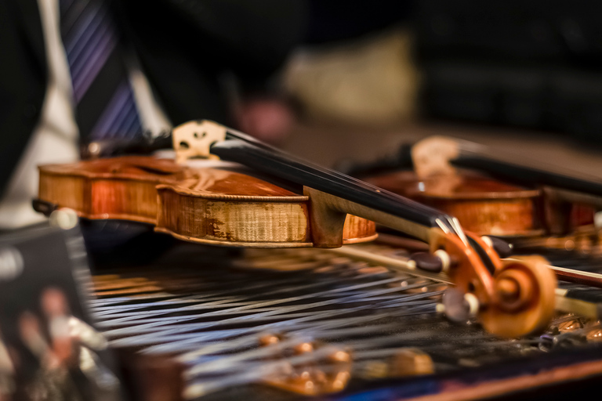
1. How far away does the violin body at <190, 200> sit from the point where this was shot, in inches?
31.3 inches
